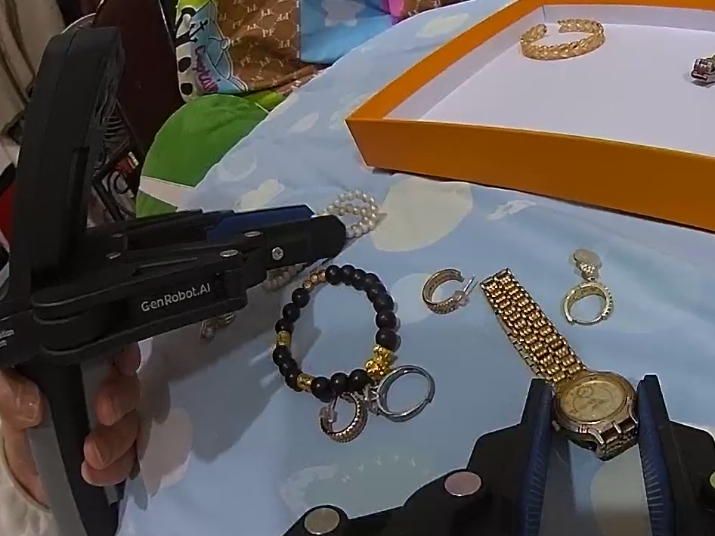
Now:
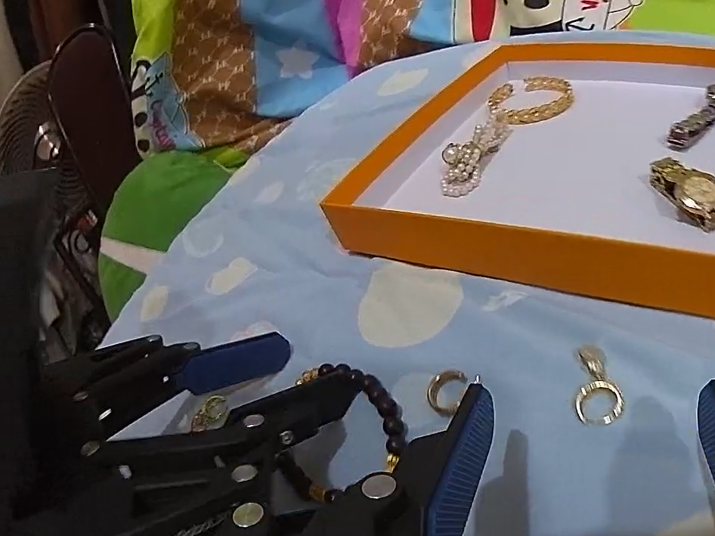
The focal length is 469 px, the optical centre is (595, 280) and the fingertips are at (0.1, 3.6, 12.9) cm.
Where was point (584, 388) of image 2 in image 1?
[575, 289]
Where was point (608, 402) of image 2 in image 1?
[597, 303]
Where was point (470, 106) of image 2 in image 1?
[503, 43]
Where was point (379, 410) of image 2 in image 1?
[374, 305]
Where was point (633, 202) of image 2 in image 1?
[651, 126]
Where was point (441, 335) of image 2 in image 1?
[444, 239]
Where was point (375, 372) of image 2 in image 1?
[377, 272]
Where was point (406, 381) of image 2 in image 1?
[405, 280]
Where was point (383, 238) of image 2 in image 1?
[403, 151]
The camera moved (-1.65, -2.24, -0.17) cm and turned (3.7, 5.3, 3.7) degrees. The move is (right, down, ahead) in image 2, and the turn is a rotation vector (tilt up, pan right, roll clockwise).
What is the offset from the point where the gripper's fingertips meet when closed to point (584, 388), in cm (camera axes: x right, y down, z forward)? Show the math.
Same point in image 1: (575, 289)
Lens distortion: small
Corrected for the turn = (575, 289) rotated by (-3.7, -5.3, -3.7) degrees = (533, 322)
Parallax in y = 322 − 388 = -66 px
Pixels from centre = 322 − 280 = 42 px
Depth = (focal length × move down − pixels from centre × move ahead) ÷ parallax = (469 × (-2.24) − 42 × (-0.17)) ÷ (-66) = (-1050.56 − (-7.14)) ÷ (-66) = -1043.42 ÷ (-66) = 15.8 cm
Right of the camera = (x − centre x) × depth ÷ focal length = (584 − 595) × 15.8 ÷ 469 = -0.4 cm
Down from the camera = (y − centre y) × depth ÷ focal length = (388 − 280) × 15.8 ÷ 469 = 3.6 cm
From the fingertips = (right, down, depth) − fingertips = (-0.4, 3.6, 15.8) − (0.1, 3.6, 12.9) = (-0.5, 0.0, 2.9) cm
Is that point where the fingertips would close? no
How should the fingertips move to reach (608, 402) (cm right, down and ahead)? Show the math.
Same point in image 1: (597, 303)
Lens distortion: small
Corrected for the turn = (597, 303) rotated by (-3.7, -5.3, -3.7) degrees = (556, 335)
Parallax in y = 335 − 402 = -67 px
Pixels from centre = 335 − 280 = 55 px
Depth = (focal length × move down − pixels from centre × move ahead) ÷ parallax = (469 × (-2.24) − 55 × (-0.17)) ÷ (-67) = (-1050.56 − (-9.35)) ÷ (-67) = -1041.21 ÷ (-67) = 15.5 cm
Right of the camera = (x − centre x) × depth ÷ focal length = (608 − 595) × 15.5 ÷ 469 = 0.4 cm
Down from the camera = (y − centre y) × depth ÷ focal length = (402 − 280) × 15.5 ÷ 469 = 4.0 cm
From the fingertips = (right, down, depth) − fingertips = (0.4, 4.0, 15.5) − (0.1, 3.6, 12.9) = (0.3, 0.4, 2.6) cm
Is that point where the fingertips would close? no
